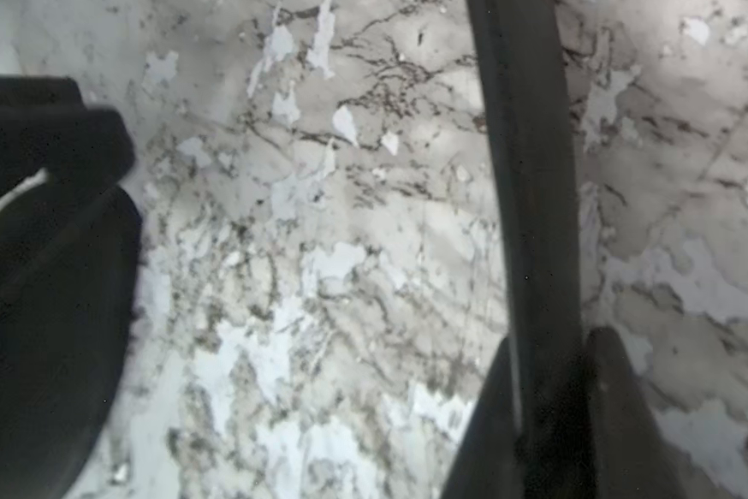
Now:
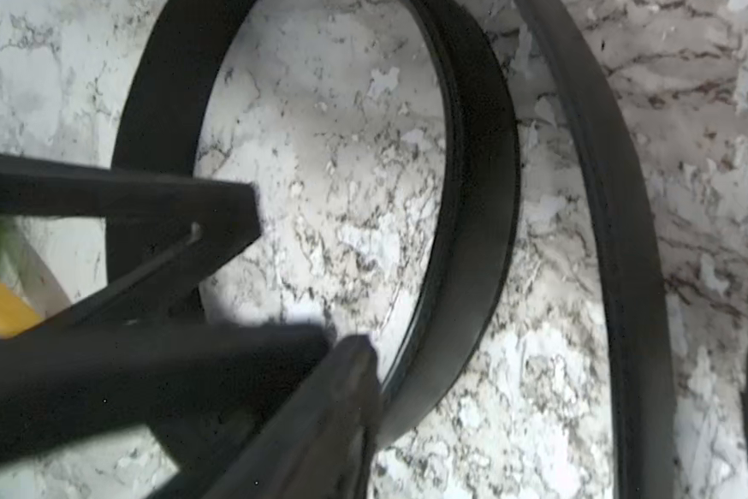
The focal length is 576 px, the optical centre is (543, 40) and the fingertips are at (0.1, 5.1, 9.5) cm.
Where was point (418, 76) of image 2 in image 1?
[198, 65]
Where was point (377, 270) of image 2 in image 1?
[145, 321]
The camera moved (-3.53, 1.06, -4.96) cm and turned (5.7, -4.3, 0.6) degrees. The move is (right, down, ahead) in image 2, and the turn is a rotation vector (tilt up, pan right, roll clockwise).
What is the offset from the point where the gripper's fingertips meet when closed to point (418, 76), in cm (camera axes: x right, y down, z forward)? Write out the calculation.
Match in image 1: (198, 65)
Lens distortion: small
Corrected for the turn = (198, 65) rotated by (-5.7, 4.3, -0.6) degrees = (252, 124)
Shift in x = 252 − 418 = -166 px
Pixels from centre = 252 − 543 = -291 px
Depth = (focal length × move right − pixels from centre × move ahead) ÷ shift = (576 × (-3.53) − (-291) × (-4.96)) ÷ (-166) = (-2033.28 − 1443.36) ÷ (-166) = -3476.64 ÷ (-166) = 20.9 cm
Right of the camera = (x − centre x) × depth ÷ focal length = (418 − 543) × 20.9 ÷ 576 = -4.5 cm
Down from the camera = (y − centre y) × depth ÷ focal length = (76 − 40) × 20.9 ÷ 576 = 1.3 cm
From the fingertips = (right, down, depth) − fingertips = (-4.5, 1.3, 20.9) − (0.1, 5.1, 9.5) = (-4.6, -3.8, 11.4) cm
Between the fingers? no
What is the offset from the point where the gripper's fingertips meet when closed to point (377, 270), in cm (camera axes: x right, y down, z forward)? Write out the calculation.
Match in image 1: (145, 321)
Lens distortion: small
Corrected for the turn = (145, 321) rotated by (-5.7, 4.3, -0.6) degrees = (190, 384)
Shift in x = 190 − 377 = -187 px
Pixels from centre = 190 − 543 = -353 px
Depth = (focal length × move right − pixels from centre × move ahead) ÷ shift = (576 × (-3.53) − (-353) × (-4.96)) ÷ (-187) = (-2033.28 − 1750.88) ÷ (-187) = -3784.16 ÷ (-187) = 20.2 cm
Right of the camera ≈ -5.8 cm
Down from the camera ≈ 7.6 cm
From the fingertips = (right, down, depth) − fingertips = (-5.8, 7.6, 20.2) − (0.1, 5.1, 9.5) = (-5.9, 2.5, 10.7) cm
Between the fingers? no
